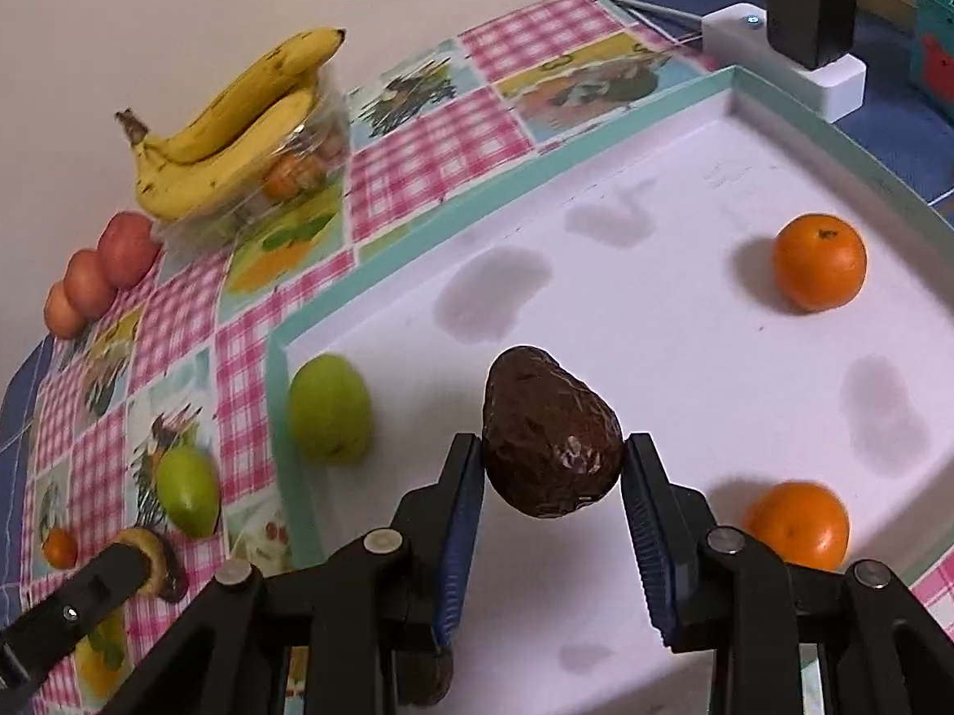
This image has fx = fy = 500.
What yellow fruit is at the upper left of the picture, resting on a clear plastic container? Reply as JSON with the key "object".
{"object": "bananas"}

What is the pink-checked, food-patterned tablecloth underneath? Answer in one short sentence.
The tablecloth is under the white tray with the teal rim.

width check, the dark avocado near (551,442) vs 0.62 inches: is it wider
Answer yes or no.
Yes.

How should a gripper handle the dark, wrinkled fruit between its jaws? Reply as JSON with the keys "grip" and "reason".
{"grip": "gentle but secure", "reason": "it may be soft and could bruise if squeezed hard"}

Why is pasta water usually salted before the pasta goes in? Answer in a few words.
To season the pasta

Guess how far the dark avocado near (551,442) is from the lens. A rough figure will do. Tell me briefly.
The camera sees the dark avocado near (551,442) at a depth of 4 inches.

